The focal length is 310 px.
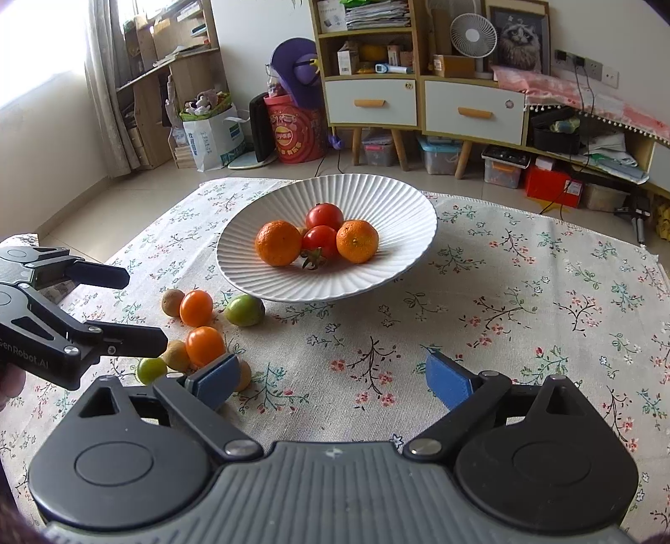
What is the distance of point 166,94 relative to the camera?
134.6 centimetres

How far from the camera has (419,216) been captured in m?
0.28

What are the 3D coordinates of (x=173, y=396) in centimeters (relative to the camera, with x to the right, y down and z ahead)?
(-4.2, 3.0, 7.2)

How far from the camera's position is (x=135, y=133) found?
166.2 cm

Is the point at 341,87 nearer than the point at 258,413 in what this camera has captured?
No

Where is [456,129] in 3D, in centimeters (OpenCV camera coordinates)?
(43.6, -54.4, 93.8)

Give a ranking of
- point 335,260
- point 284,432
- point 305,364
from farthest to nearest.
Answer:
point 335,260, point 305,364, point 284,432

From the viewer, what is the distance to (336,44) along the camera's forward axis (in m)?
0.96

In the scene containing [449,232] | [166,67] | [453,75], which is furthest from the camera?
[166,67]

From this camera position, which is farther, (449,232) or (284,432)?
(449,232)

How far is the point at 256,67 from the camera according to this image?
1.31 metres

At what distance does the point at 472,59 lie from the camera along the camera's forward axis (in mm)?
789

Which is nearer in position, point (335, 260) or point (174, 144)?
point (335, 260)

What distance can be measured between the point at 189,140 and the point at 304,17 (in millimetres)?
873

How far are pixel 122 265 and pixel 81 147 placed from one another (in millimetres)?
2116

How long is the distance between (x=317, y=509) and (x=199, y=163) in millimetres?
1793

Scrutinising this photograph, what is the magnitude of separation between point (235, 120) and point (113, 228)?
828mm

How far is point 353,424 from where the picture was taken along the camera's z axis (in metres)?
0.19

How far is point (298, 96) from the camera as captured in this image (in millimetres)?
1131

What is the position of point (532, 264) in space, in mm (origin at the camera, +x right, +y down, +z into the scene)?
(200, -20, 267)

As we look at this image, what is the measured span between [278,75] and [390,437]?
1.36 m

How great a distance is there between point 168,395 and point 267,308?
19.7 centimetres

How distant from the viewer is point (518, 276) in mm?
259
